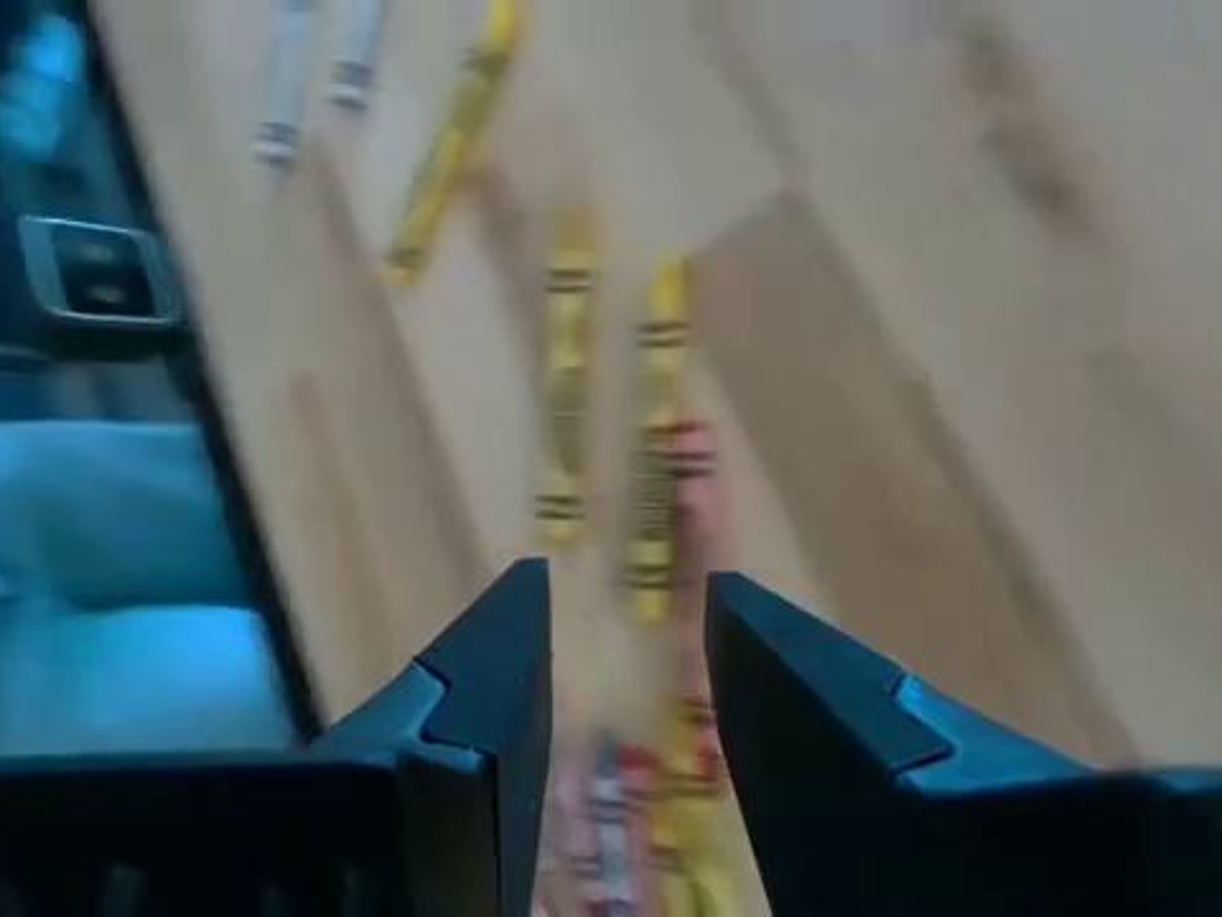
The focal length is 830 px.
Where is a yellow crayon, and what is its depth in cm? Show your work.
Pixel: (574, 240)
Opposite edges: (559, 546), (573, 213)
Apparent size = sqrt((573 - 559)**2 + (546 - 213)**2) = 333 px
True size ~ 9.3 cm
Depth = focal length * true size / apparent size = 830 * 9.3 / 333 = 23.2 cm
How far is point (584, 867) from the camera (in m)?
0.23
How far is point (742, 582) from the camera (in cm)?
10.0
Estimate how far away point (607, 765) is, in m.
0.23
